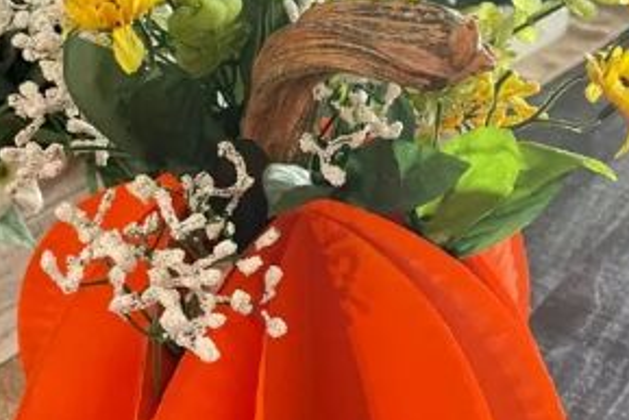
Say the depth of the floral arrangement at (305,194).
69.4 centimetres
If I'm looking through this camera, how far away is the white flower cluster at (35,40)?
72.5 centimetres
Is the wooden pumpkin stem at (358,55) less than 31 centimetres from the camera? Yes or no?
No
Distance of the spot at (344,29) from camera < 36 centimetres? Yes or no?
No
Estimate the distance from the camera to the spot at (403,410).
74.9 centimetres
Would the spot at (247,342) be more than 30 centimetres from the camera in this shot? Yes or no?
Yes
